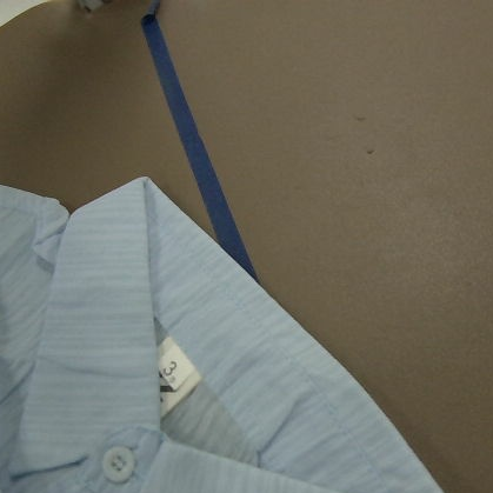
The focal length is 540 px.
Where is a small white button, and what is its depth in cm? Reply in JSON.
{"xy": [120, 458], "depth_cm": 20.0}
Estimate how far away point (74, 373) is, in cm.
22.5
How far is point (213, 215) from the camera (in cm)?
25.0
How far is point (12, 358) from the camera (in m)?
0.237
